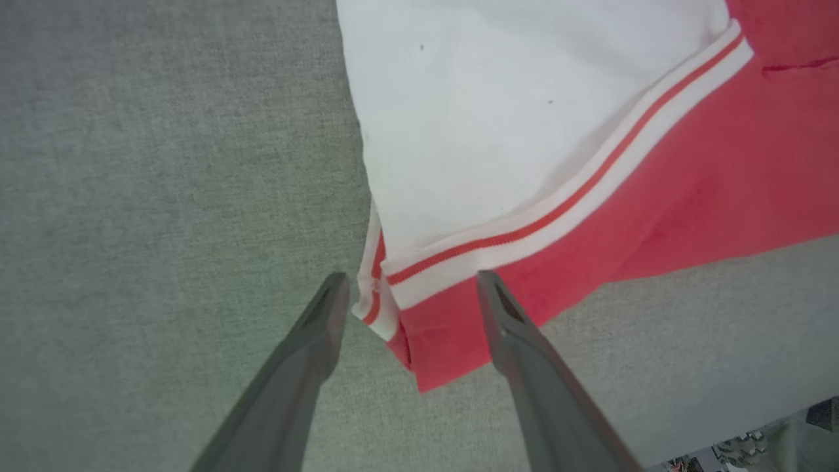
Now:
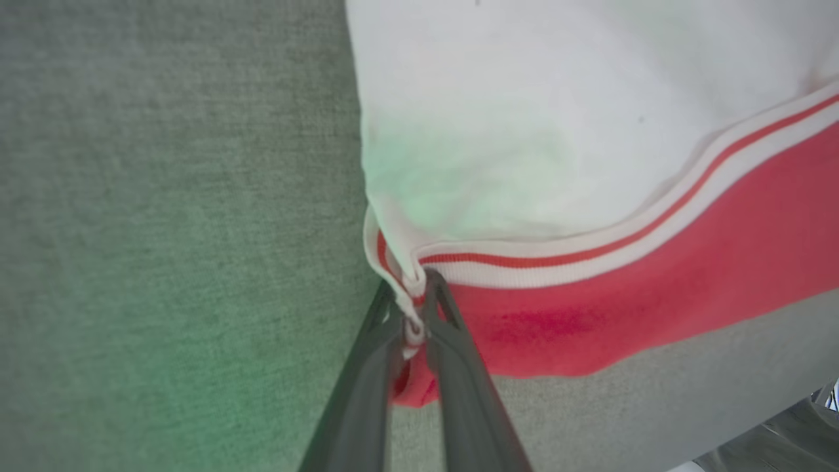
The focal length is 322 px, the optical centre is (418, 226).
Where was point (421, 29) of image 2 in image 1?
[394, 52]
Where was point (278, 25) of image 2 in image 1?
[307, 60]
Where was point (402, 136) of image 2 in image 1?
[387, 121]
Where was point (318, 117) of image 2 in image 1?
[334, 114]
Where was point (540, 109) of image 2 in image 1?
[485, 97]
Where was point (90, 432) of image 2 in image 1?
[175, 346]
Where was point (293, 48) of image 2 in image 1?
[317, 73]
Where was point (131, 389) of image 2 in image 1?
[207, 310]
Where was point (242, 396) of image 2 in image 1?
[283, 321]
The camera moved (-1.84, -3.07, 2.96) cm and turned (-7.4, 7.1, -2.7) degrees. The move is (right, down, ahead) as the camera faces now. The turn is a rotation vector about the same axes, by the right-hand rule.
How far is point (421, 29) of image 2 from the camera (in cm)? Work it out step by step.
Match in image 1: (394, 52)
Lens distortion: small
Without the rotation = (394, 52) rotated by (7.4, -7.1, 2.7) degrees = (360, -12)
Disparity in x = 360 - 421 = -61 px
Pixels from centre = 360 - 418 = -58 px
Depth = (focal length × move right - pixels from centre × move ahead) / disparity = (322 × (-1.84) - (-58) × 2.96) / (-61) = (-592.48 - (-171.68)) / (-61) = -420.8 / (-61) = 6.9 cm
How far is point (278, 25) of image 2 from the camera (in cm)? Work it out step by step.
Match in image 1: (307, 60)
Lens distortion: small
Without the rotation = (307, 60) rotated by (7.4, -7.1, 2.7) degrees = (259, -15)
Disparity in y = -15 - 25 = -40 px
Pixels from centre = -15 - 226 = -241 px
Depth = (focal length × move down - pixels from centre × move ahead) / disparity = (322 × (-3.07) - (-241) × 2.96) / (-40) = (-988.54 - (-713.36)) / (-40) = -275.18 / (-40) = 6.9 cm
